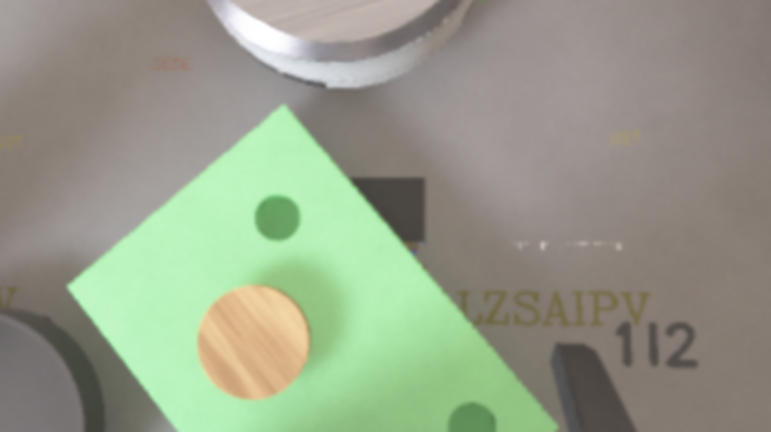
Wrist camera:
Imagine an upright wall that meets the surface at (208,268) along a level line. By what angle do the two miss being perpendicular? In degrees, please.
0 deg
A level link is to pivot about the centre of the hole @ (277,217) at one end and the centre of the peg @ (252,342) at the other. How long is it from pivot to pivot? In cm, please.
3 centimetres
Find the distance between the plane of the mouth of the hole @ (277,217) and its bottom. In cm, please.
1 centimetre
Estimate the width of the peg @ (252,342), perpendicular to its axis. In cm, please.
3 centimetres
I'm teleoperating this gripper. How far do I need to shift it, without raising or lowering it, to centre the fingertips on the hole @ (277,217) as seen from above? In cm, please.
3 centimetres
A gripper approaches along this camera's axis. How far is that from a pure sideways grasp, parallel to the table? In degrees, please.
86 deg
